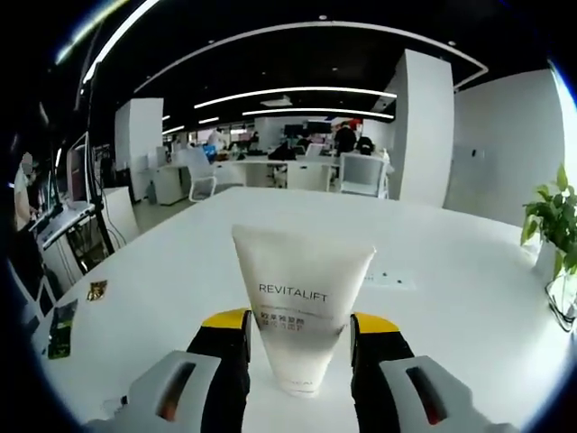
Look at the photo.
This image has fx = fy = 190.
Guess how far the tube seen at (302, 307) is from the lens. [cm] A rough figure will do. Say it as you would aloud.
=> Eight centimetres
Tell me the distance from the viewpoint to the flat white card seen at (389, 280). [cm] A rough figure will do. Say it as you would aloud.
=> Thirty-two centimetres
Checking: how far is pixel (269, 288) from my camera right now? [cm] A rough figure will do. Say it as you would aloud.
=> Eight centimetres
